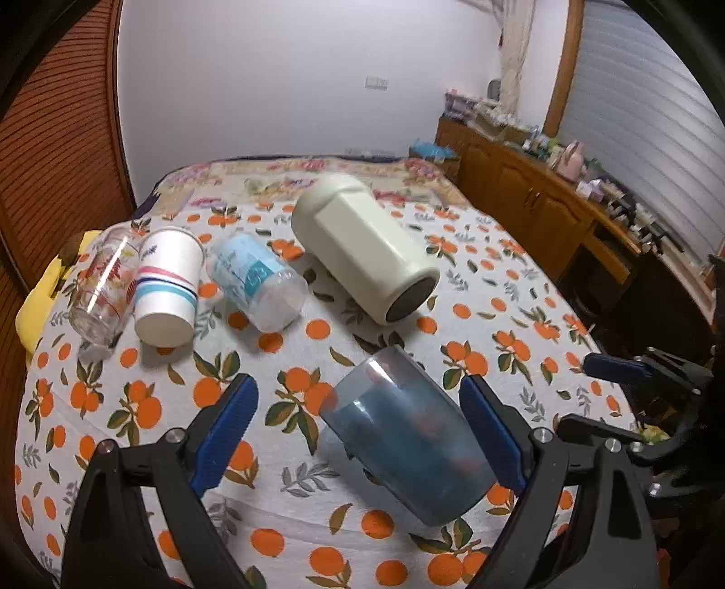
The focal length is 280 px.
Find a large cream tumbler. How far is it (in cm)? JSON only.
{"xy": [362, 253], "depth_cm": 21.2}
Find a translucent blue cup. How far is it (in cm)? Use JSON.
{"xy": [407, 435], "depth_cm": 12.2}
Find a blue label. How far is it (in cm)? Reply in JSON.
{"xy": [258, 283], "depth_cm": 18.9}
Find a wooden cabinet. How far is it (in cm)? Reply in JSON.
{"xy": [543, 212], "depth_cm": 118.7}
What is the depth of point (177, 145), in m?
1.48
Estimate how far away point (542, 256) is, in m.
1.26
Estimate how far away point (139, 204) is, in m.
1.67
